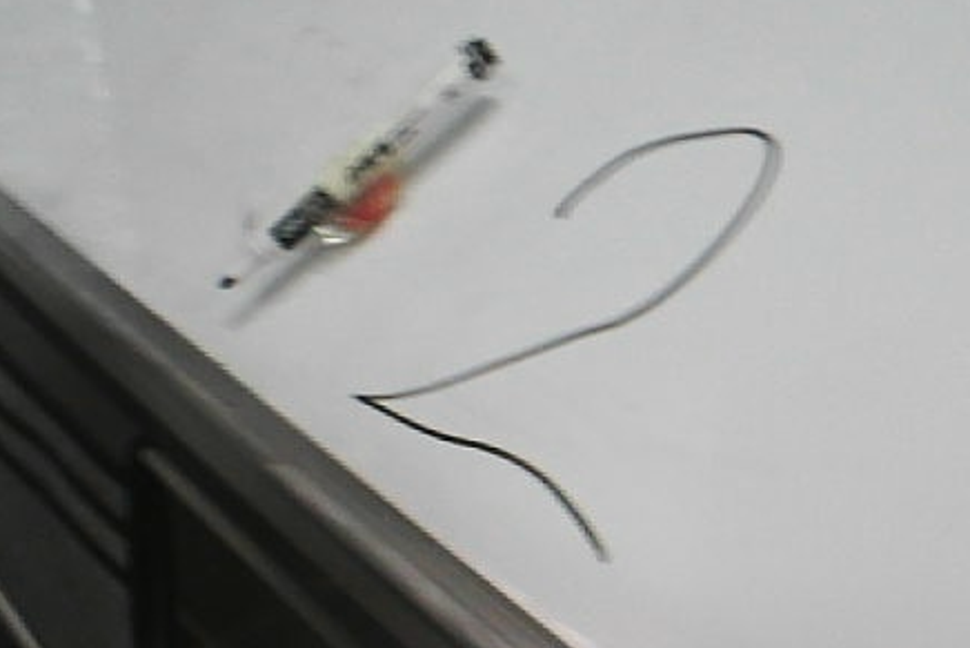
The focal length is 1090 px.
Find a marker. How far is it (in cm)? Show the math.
Location: (441, 103)
Edge pixels: (234, 286), (495, 51)
Apparent size = sqrt((495 - 234)**2 + (286 - 51)**2) = 351 px
True size ~ 14.6 cm
Depth = focal length * true size / apparent size = 1090 * 14.6 / 351 = 45.3 cm
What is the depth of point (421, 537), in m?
0.362
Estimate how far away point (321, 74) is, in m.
0.488
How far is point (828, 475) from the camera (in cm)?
29.9
